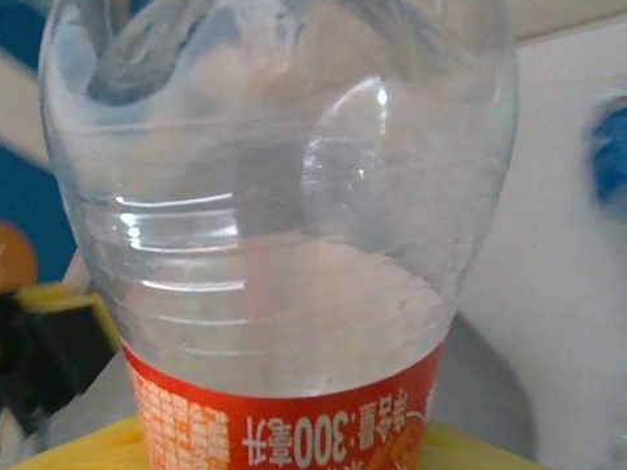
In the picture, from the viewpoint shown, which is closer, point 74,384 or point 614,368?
point 74,384

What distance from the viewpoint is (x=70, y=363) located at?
0.300m

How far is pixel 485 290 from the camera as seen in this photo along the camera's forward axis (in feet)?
1.588

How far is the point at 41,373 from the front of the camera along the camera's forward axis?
294 millimetres

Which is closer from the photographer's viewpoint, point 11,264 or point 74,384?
point 74,384

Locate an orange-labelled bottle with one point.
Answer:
(280,269)

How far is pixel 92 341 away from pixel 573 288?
0.375 metres

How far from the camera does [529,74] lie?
56.8 cm

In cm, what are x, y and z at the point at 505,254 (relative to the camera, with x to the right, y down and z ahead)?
(17.7, 1.8, 48.9)

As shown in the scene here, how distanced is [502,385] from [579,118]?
0.866ft

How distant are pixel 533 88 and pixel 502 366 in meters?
0.296

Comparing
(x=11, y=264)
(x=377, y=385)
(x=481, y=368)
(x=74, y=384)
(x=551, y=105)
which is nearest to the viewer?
(x=377, y=385)

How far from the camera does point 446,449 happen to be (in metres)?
0.077

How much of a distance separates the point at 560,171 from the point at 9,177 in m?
0.693

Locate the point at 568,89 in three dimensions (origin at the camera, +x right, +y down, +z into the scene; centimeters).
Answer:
(25.1, -14.3, 53.0)

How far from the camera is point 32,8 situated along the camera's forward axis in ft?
2.403

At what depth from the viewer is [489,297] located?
0.478 m

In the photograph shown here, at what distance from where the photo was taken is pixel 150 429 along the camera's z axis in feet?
0.195
